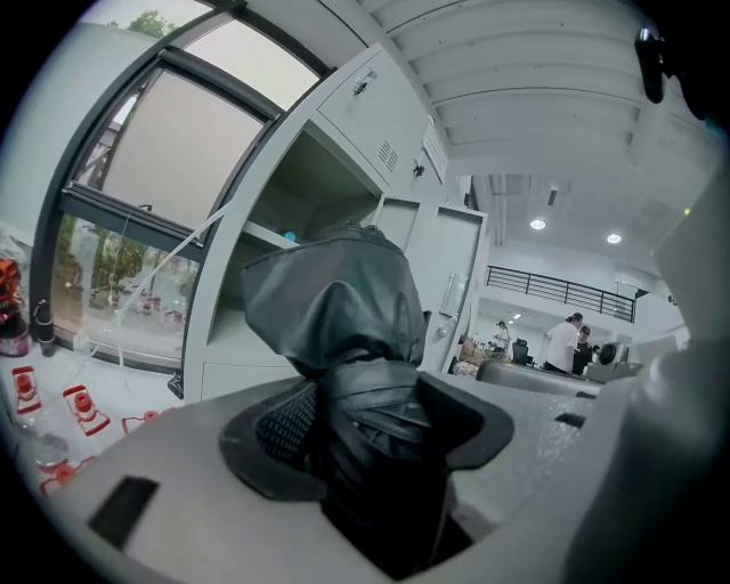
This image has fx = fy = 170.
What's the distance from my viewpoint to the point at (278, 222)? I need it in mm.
Roughly 604 millimetres.
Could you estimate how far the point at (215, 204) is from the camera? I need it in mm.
Looks like 635 millimetres.
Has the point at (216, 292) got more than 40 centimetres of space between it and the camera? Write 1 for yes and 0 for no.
0
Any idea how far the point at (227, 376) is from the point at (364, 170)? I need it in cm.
They're about 49.5 centimetres apart.
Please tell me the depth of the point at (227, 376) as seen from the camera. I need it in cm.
Depth: 22.7 centimetres.
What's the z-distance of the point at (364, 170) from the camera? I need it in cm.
Close to 34.6 centimetres.
